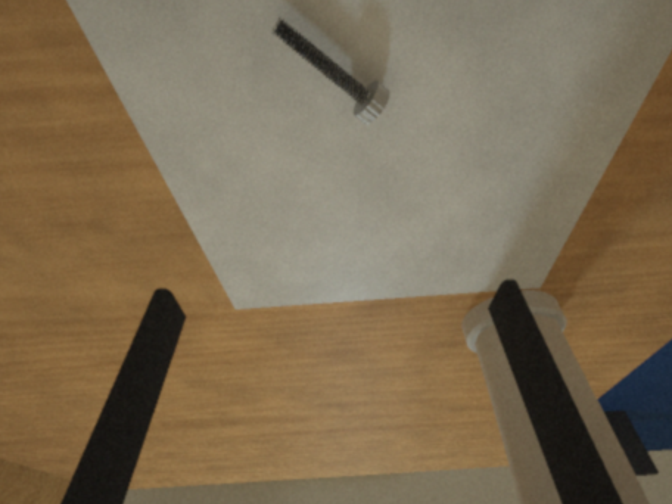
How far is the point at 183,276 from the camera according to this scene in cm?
27.9

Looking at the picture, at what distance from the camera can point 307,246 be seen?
256 millimetres

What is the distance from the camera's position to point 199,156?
7.91 inches

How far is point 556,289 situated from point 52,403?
0.601m

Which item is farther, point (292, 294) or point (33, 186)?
point (292, 294)

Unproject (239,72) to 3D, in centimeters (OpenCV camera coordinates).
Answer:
(-4.6, -8.5, 16.8)

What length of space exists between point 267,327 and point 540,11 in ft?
0.994

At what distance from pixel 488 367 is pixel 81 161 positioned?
326mm

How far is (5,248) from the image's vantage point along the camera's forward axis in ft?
0.833

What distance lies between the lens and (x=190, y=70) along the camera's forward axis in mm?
167

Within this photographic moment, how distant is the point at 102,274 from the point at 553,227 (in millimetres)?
340

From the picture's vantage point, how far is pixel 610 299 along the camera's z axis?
313 millimetres

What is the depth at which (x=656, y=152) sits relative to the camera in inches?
7.89

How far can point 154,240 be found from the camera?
250mm

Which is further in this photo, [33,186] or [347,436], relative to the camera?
[347,436]

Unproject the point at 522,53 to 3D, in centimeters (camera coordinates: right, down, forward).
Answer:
(8.9, -9.4, 16.1)

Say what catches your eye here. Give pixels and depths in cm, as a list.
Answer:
- bolt (366,98): 16.4 cm
